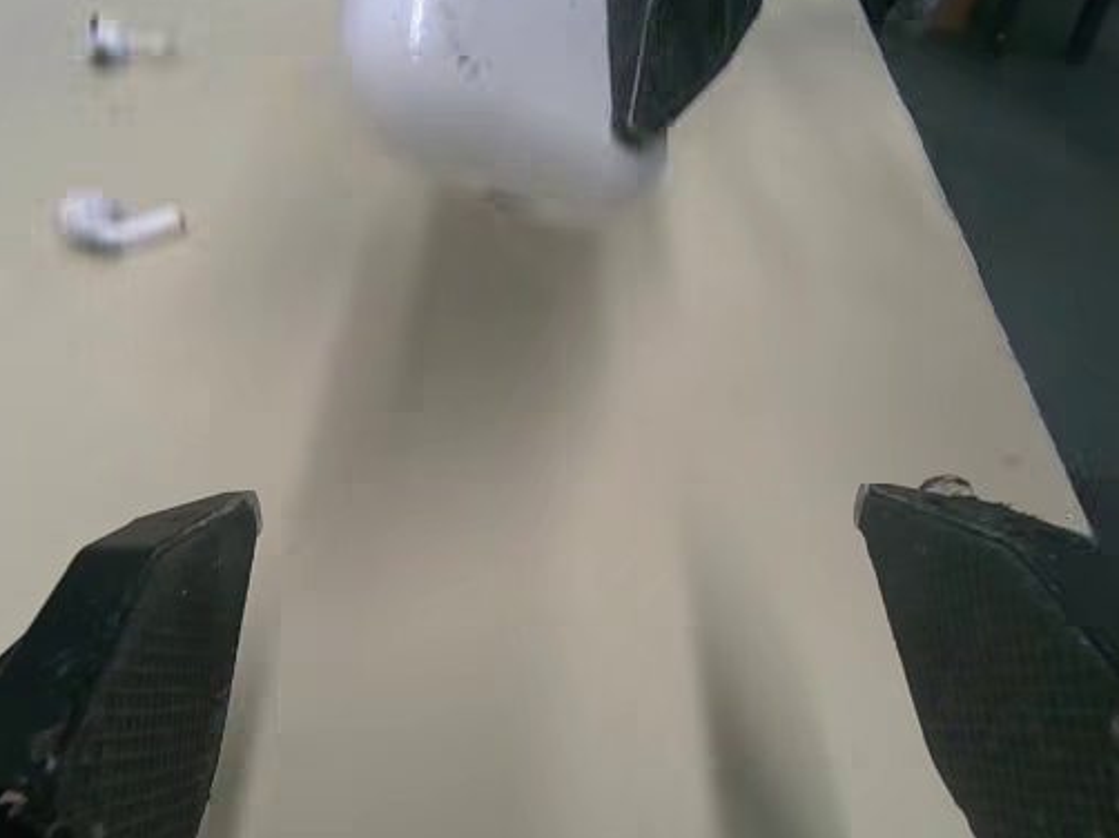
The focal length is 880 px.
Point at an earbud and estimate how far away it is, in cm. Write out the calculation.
Location: (96, 223)
Edges: (58, 214), (172, 236)
Apparent span = √((172 − 58)² + (236 − 214)²) = 116 px
Physical span ≈ 3.0 cm
Depth = focal length × physical span ÷ apparent span = 880 × 3.0 ÷ 116 = 22.8 cm
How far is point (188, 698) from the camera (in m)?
0.08
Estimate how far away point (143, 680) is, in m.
0.07
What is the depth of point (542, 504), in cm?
17.5
